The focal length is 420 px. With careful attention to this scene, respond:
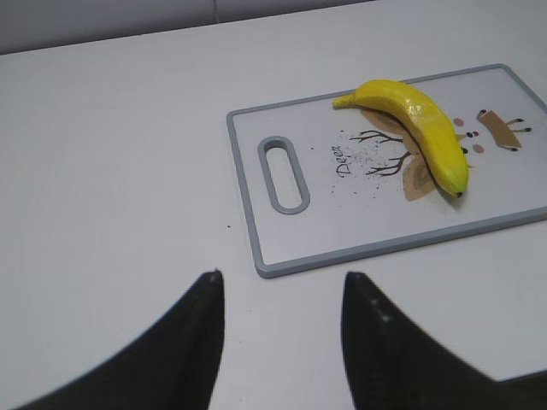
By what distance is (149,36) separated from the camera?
25.07 inches

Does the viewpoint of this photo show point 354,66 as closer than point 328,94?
No

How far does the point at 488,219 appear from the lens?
15.66 inches

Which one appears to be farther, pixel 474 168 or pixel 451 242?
pixel 474 168

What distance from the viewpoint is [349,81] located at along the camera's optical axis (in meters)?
0.545

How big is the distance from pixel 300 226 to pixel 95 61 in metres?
0.406

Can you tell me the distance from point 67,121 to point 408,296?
439mm

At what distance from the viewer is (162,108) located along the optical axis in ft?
1.732

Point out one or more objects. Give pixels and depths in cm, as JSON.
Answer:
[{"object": "board", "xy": [342, 231], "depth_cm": 39.6}, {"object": "banana", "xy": [423, 129], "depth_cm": 43.9}]

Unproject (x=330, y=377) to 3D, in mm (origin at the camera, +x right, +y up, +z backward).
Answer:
(41, -140, -320)

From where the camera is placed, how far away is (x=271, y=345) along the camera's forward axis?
33.7 centimetres

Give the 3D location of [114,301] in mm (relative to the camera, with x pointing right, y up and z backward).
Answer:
(-140, -95, -367)

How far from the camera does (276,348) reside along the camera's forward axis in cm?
33.6

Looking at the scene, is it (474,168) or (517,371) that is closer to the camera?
(517,371)

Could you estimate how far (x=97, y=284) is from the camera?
1.240ft

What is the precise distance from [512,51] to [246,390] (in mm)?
541

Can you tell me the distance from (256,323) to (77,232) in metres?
0.202

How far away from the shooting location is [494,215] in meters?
0.401
